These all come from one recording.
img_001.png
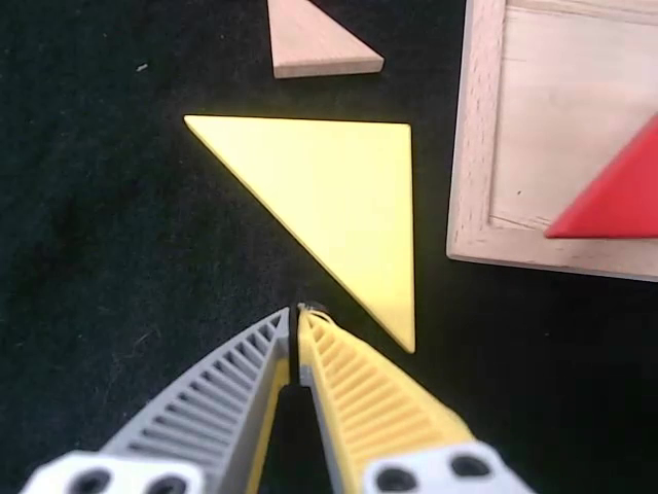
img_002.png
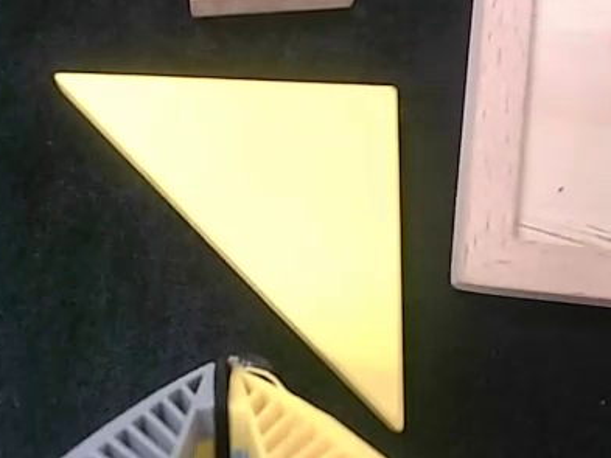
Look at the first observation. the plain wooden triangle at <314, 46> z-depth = 147 mm
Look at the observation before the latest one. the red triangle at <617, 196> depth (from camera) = 135 mm
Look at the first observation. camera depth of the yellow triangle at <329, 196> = 142 mm
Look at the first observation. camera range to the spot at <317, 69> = 147 mm
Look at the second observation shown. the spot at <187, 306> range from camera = 137 mm
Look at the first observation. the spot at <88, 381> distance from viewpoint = 136 mm
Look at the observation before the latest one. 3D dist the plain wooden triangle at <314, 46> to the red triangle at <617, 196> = 100 mm
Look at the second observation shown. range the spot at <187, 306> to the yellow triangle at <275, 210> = 26 mm
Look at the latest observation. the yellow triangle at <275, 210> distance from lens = 142 mm
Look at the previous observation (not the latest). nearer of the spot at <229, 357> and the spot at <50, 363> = the spot at <229, 357>
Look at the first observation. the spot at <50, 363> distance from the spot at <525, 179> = 151 mm
